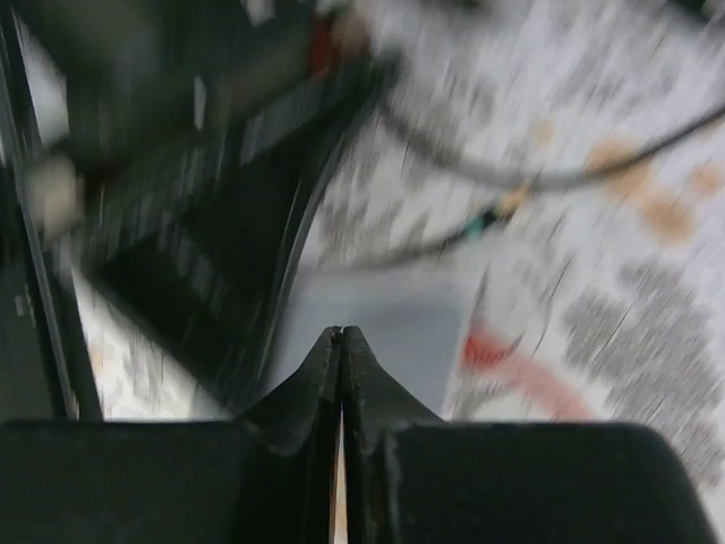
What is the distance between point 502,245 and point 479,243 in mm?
14

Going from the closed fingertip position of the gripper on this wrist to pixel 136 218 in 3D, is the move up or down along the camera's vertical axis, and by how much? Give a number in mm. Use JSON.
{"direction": "up", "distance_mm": 32}

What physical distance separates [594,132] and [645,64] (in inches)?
2.60

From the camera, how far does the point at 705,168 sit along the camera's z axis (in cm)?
31.4

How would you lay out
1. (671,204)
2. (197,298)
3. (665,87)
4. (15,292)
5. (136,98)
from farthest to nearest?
(665,87), (671,204), (15,292), (197,298), (136,98)

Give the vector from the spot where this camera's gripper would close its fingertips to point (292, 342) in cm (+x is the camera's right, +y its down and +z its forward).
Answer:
(-3.2, 2.0, 12.4)

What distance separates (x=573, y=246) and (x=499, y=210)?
49mm

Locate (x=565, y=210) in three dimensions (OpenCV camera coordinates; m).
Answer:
(0.123, -0.037, 0.302)

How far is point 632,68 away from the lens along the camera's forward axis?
33.1 cm

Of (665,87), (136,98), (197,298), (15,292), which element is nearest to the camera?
(136,98)

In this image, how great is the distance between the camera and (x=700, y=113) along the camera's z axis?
32.4 centimetres

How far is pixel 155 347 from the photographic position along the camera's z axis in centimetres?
13.0

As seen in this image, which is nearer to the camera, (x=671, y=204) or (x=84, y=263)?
(x=84, y=263)

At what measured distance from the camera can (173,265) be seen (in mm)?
123

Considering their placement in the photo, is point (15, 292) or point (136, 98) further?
point (15, 292)

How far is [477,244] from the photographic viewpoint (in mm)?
293

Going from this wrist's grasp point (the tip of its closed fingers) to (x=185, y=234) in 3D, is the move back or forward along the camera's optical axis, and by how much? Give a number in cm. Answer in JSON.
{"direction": "back", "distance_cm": 2.8}

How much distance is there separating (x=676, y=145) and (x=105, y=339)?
367mm

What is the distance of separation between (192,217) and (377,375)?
0.197 feet

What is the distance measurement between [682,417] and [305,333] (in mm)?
213

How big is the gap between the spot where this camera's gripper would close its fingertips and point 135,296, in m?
0.059

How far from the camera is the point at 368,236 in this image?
0.956 ft

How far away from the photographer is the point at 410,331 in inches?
10.94

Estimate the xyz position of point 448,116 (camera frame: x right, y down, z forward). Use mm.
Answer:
(54, -99, 315)

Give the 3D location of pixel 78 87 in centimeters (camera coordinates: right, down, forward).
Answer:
(-6.6, -4.3, 11.1)

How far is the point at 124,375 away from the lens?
263mm

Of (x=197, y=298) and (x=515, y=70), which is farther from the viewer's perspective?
(x=515, y=70)
